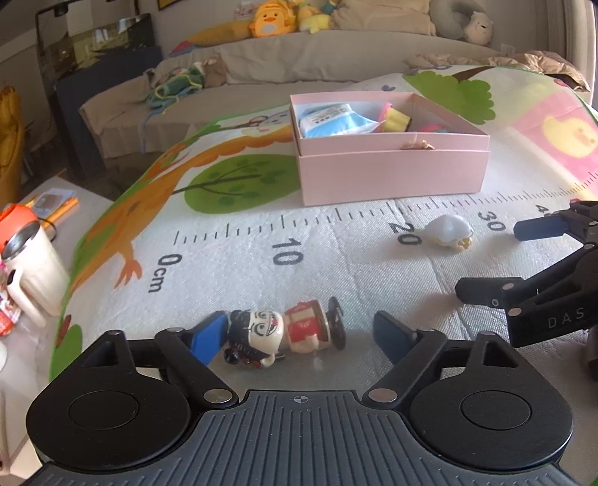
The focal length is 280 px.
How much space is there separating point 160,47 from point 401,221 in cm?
265.0

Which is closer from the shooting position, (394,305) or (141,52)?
(394,305)

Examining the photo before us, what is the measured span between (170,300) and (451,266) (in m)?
0.215

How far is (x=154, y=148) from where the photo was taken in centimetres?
119.3

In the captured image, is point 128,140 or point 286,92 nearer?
point 286,92

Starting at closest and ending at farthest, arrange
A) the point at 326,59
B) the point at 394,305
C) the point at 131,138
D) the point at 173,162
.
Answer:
1. the point at 394,305
2. the point at 173,162
3. the point at 326,59
4. the point at 131,138

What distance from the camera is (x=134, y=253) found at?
0.239 metres

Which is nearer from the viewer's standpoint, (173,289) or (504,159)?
(173,289)

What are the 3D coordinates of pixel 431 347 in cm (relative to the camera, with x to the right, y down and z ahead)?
(4.4, 3.4, 8.2)

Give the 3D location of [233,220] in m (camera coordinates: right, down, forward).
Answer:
(-0.064, -0.024, 0.259)

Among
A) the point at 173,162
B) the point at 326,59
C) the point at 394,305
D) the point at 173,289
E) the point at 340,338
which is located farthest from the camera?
the point at 326,59

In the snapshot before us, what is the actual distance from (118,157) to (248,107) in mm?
1119

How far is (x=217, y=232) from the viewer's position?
9.76 inches

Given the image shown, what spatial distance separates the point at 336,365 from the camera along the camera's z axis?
14.8 cm

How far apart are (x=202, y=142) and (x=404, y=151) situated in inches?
18.30

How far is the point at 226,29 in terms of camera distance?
1268 millimetres

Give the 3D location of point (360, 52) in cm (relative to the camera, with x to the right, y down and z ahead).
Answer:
(27.7, -88.9, 104.2)

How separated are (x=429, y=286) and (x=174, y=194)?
0.973 ft

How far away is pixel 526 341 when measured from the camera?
0.092m

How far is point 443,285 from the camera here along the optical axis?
183mm

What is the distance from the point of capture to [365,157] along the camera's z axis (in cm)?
23.3

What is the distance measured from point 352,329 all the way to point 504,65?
83.9 centimetres

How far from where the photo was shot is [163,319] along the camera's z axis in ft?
0.582
